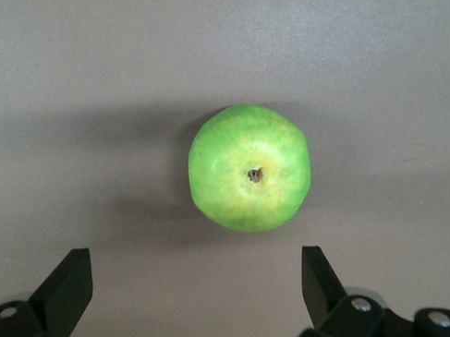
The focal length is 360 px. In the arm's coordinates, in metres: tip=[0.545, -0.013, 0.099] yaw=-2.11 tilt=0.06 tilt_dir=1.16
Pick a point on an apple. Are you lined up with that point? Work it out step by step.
Apple: at (249, 168)
Going straight down, the gripper lands at: (205, 215)
Gap right in the picture ≈ 0.025 m
Gap up in the picture ≈ 0.030 m
Picture right, in the arm's axes = (cos(yaw), sin(yaw)) = (cos(-2.11), sin(-2.11)) = (-0.513, -0.858)
Picture up, in the arm's axes = (-sin(yaw), cos(yaw)) = (0.858, -0.513)
Move = gap right × picture right + gap up × picture up = 0.025 × (-0.513, -0.858) + 0.030 × (0.858, -0.513) = (0.013, -0.037) m
Goal = tip + move = (0.545, -0.013) + (0.013, -0.037) = (0.558, -0.050) m
Length of the move = √(0.013² + (-0.037)²) = 0.039 m
Lined up (within 0.02 m)? 0.039 ≥ 0.02, so no
